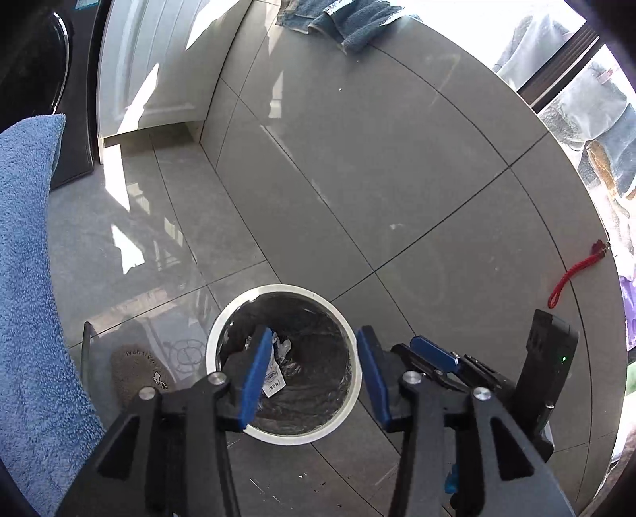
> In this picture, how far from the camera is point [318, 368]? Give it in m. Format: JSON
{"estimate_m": 0.45}
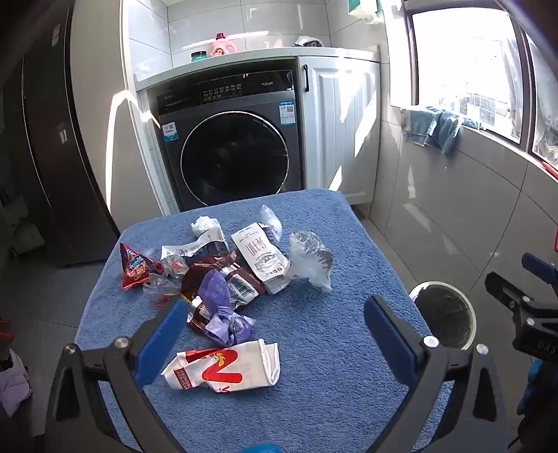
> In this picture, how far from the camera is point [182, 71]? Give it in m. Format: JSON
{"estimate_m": 0.63}
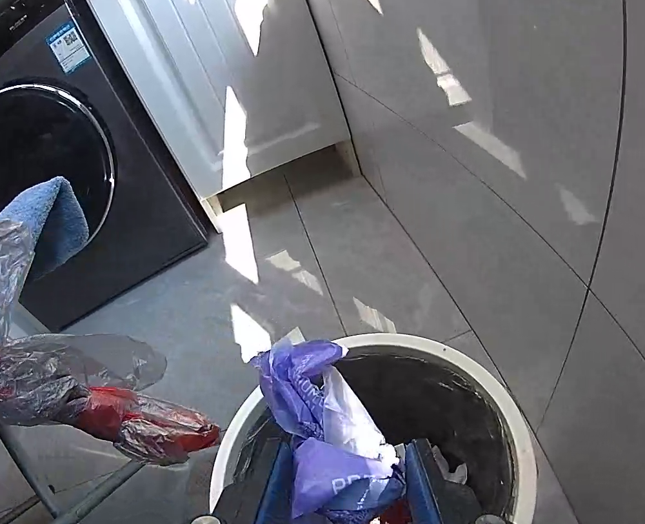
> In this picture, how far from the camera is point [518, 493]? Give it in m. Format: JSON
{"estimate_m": 0.21}
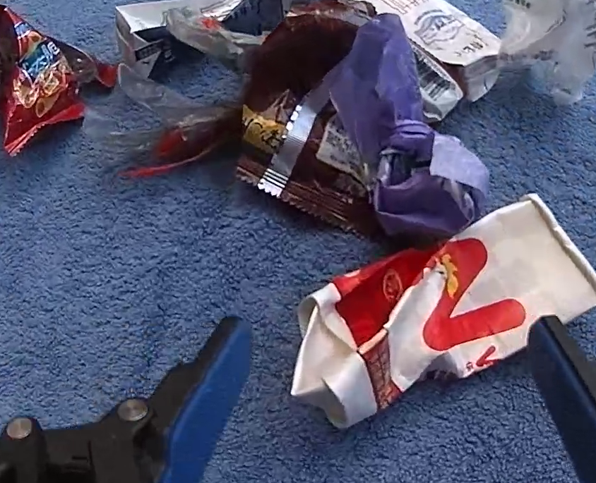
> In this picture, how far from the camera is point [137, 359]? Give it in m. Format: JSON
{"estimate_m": 0.17}
